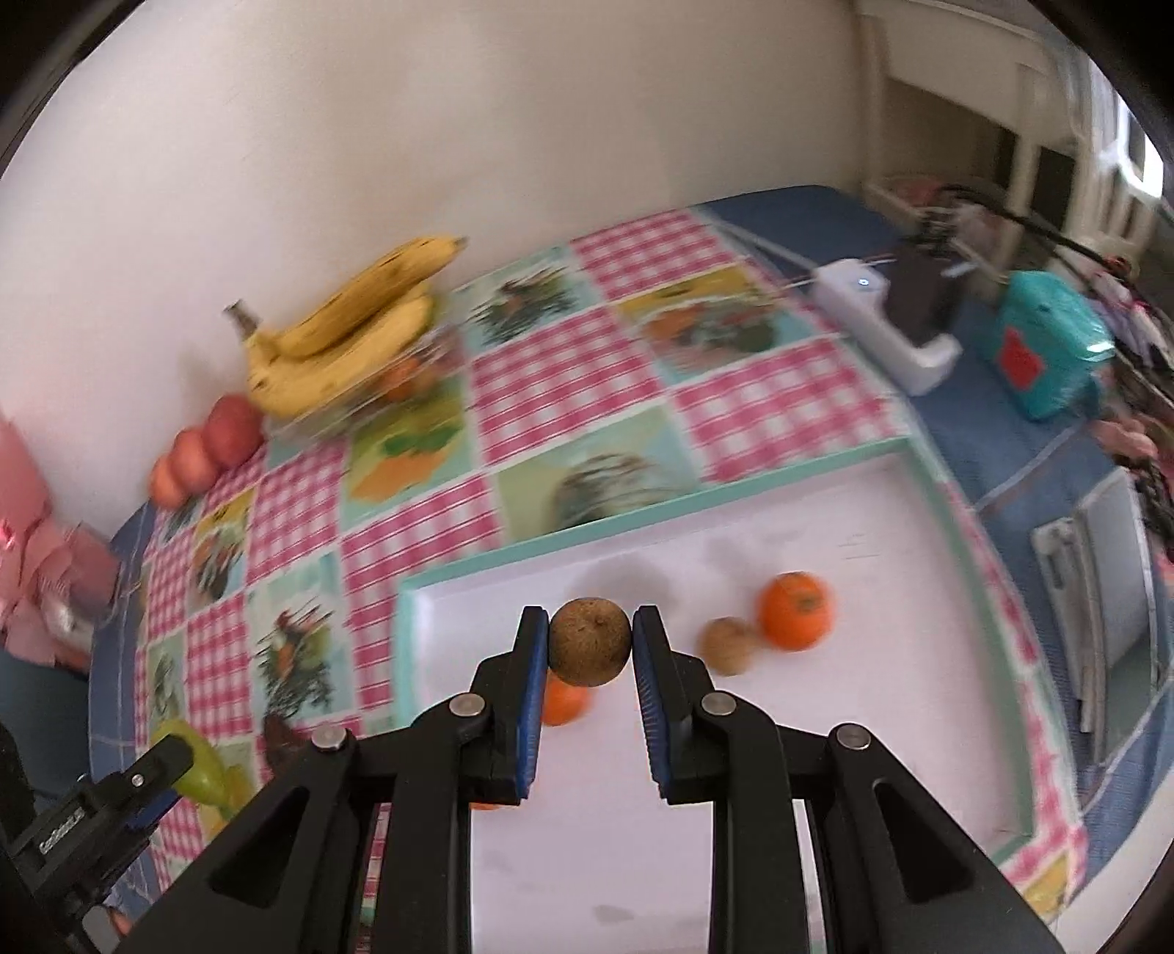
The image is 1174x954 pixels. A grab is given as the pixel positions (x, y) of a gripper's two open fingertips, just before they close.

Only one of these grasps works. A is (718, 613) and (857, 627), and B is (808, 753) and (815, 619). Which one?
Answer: A

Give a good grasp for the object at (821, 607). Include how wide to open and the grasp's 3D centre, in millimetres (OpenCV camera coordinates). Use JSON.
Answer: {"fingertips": [[744, 583], [834, 655]], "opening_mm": 58, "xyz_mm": [97, 54, 193]}

